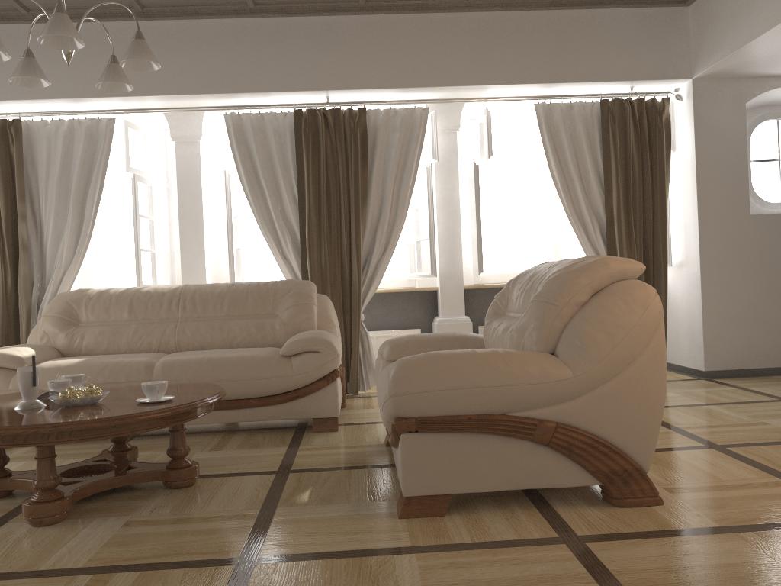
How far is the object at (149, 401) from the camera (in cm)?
274.4
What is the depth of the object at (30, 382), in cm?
273.6
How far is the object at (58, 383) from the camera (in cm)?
292.0
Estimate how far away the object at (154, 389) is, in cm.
273.9
